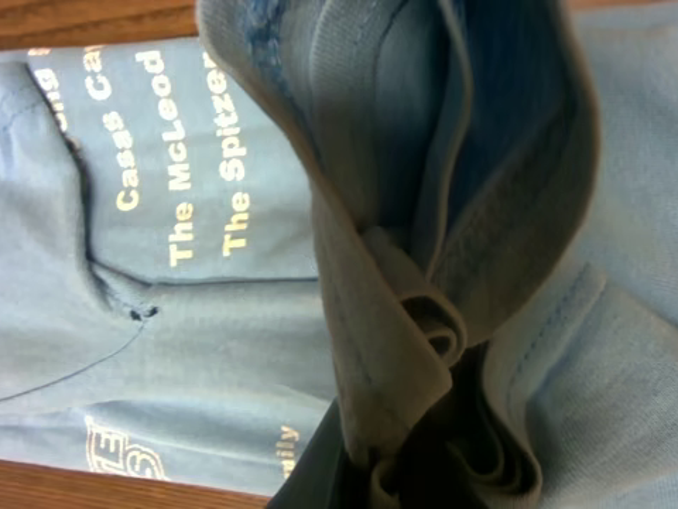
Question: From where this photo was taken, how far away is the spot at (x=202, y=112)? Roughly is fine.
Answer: about 16 cm

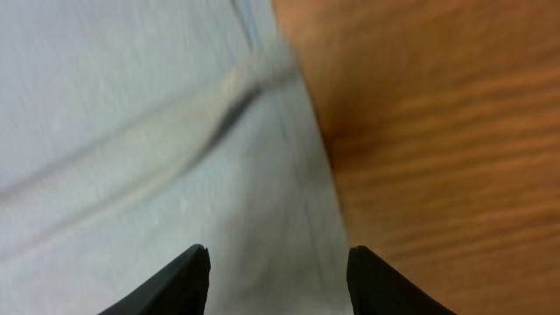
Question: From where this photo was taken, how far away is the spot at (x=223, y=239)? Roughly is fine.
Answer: about 14 cm

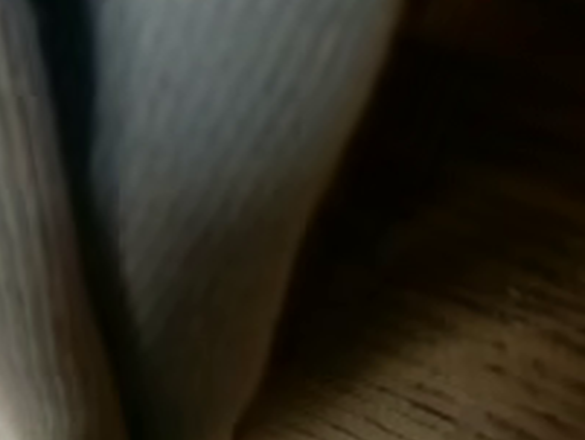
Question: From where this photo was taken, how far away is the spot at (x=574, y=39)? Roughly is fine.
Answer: about 5 cm

